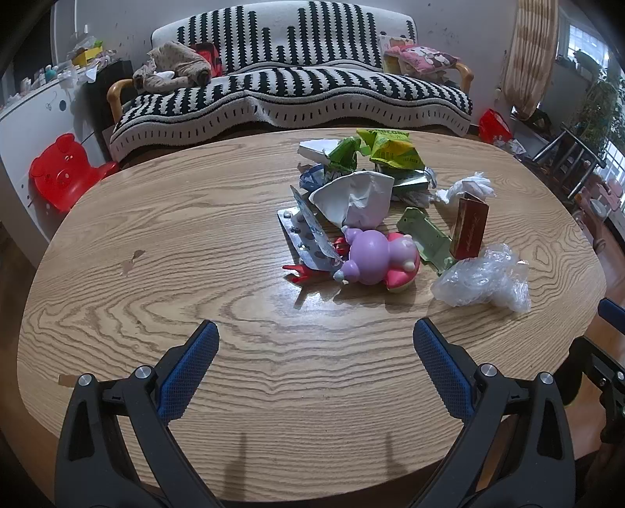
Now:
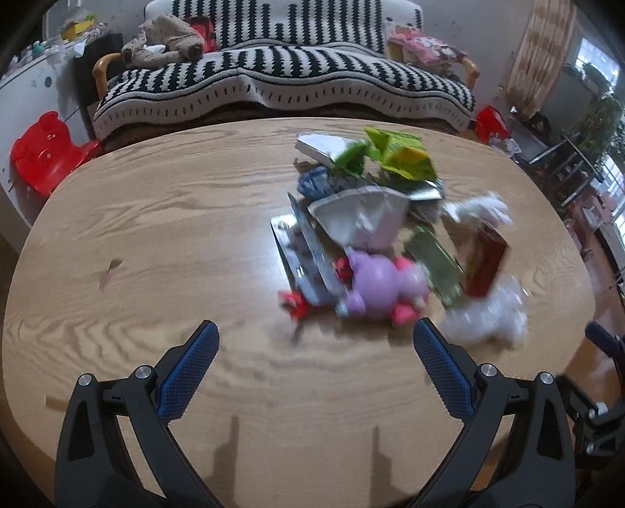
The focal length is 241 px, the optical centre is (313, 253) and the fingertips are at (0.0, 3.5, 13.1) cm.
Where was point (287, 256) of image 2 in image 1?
[291, 237]
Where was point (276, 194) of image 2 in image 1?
[283, 192]
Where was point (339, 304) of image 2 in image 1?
[336, 271]
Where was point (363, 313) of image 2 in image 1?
[357, 277]
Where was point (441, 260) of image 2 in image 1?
[432, 234]
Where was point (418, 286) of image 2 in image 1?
[407, 251]
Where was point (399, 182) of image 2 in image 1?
[390, 173]
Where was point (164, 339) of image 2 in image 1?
[180, 312]
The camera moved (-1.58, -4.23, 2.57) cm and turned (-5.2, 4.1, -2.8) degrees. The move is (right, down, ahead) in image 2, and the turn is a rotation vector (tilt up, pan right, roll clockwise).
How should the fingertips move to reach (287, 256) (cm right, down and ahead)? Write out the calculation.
Match in image 1: (291, 237)
Lens distortion: small
With the camera's turn undone = (291, 237) rotated by (5.2, -4.1, 2.8) degrees = (275, 213)
Disparity in y = 213 - 256 = -43 px
Pixels from centre = 213 - 253 = -40 px
Depth = (focal length * move down - pixels from centre * move ahead) / disparity = (241 * (-4.23) - (-40) * 2.57) / (-43) = (-1019.43 - (-102.8)) / (-43) = -916.63 / (-43) = 21.3 cm
Right of the camera = (x - centre x) * depth / focal length = (287 - 313) * 21.3 / 241 = -2.3 cm
Down from the camera = (y - centre y) * depth / focal length = (256 - 253) * 21.3 / 241 = 0.3 cm
Offset = (right, down, depth) - fingertips = (-2.3, 0.3, 21.3) - (0.0, 3.5, 13.1) = (-2.3, -3.2, 8.2) cm
Between the fingers? no
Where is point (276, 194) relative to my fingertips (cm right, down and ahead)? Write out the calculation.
Match in image 1: (283, 192)
Lens distortion: small
With the camera's turn undone = (283, 192) rotated by (5.2, -4.1, 2.8) degrees = (268, 165)
Disparity in y = 165 - 194 = -29 px
Pixels from centre = 165 - 253 = -88 px
Depth = (focal length * move down - pixels from centre * move ahead) / disparity = (241 * (-4.23) - (-88) * 2.57) / (-29) = (-1019.43 - (-226.16)) / (-29) = -793.27 / (-29) = 27.4 cm
Right of the camera: about -4.3 cm
Down from the camera: about -6.9 cm
Offset = (right, down, depth) - fingertips = (-4.3, -6.9, 27.4) - (0.0, 3.5, 13.1) = (-4.3, -10.4, 14.3) cm
Between the fingers? no
